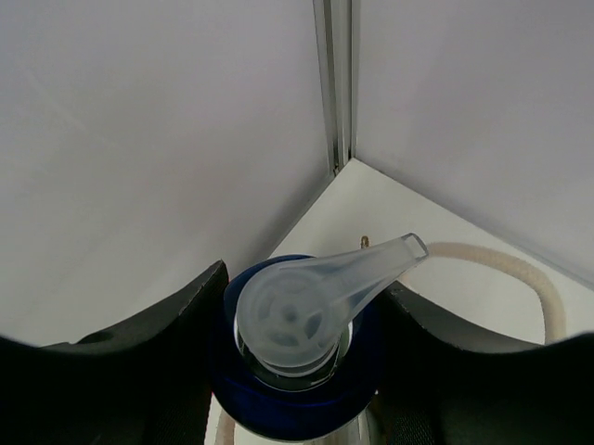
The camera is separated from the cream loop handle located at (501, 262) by 17.5 inches.
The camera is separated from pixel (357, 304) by 3.5 inches.
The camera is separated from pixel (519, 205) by 16.0 inches.
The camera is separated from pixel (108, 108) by 8.6 inches.
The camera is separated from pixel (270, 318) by 3.6 inches.
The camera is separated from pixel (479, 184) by 16.5 inches.
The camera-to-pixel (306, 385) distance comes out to 3.7 inches.
